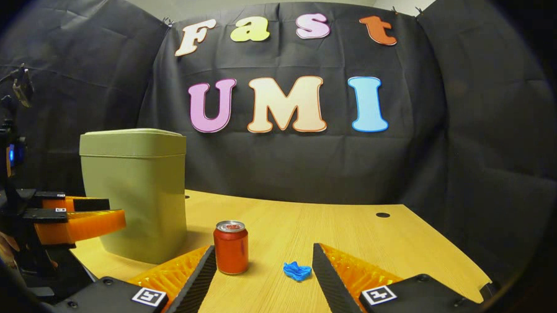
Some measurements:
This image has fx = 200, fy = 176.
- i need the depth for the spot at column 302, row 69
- 35.6 inches or so.
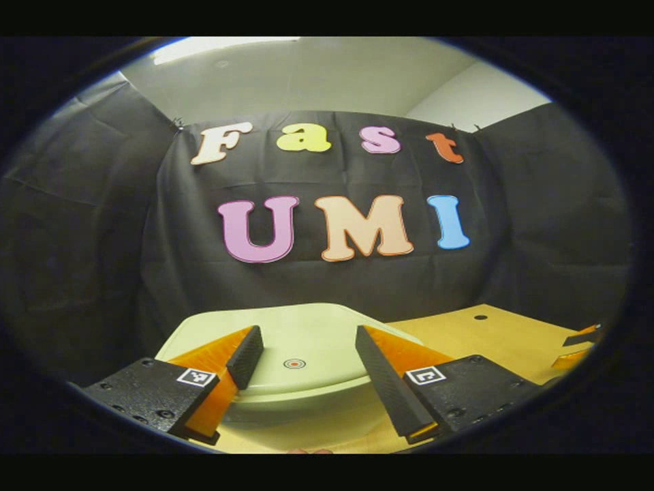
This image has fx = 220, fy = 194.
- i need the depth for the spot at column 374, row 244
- 33.1 inches or so.
